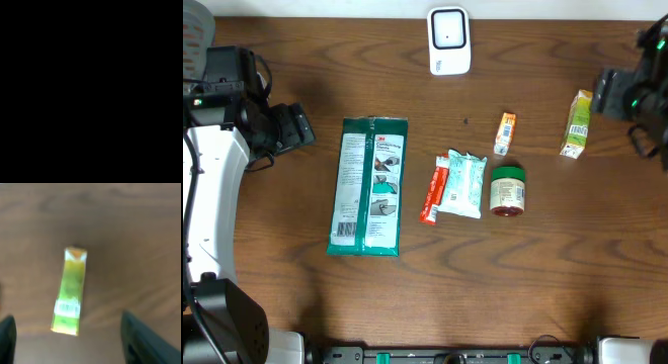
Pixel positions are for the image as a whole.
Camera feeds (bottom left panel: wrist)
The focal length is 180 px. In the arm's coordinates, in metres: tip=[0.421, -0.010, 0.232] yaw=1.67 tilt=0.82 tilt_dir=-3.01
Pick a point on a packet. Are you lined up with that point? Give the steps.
Packet: at (71, 290)
Going straight down, the gripper lands at: (69, 333)
Error right in the image ≈ 0.004 m
Error up in the image ≈ 0.062 m
Image right, in the arm's axes = (cos(yaw), sin(yaw)) = (cos(1.67), sin(1.67)) = (-0.099, 0.995)
Image up, in the arm's axes = (-sin(yaw), cos(yaw)) = (-0.995, -0.099)
Move = error right × image right + error up × image up = 0.004 × (-0.099, 0.995) + 0.062 × (-0.995, -0.099) = (-0.062, -0.002) m
Target = tip + move = (0.421, -0.010) + (-0.062, -0.002) = (0.359, -0.012) m
Distance to move = √((-0.062)² + (-0.002)²) = 0.062 m
Lined up (within 0.02 m)? 0.062 ≥ 0.02, so no
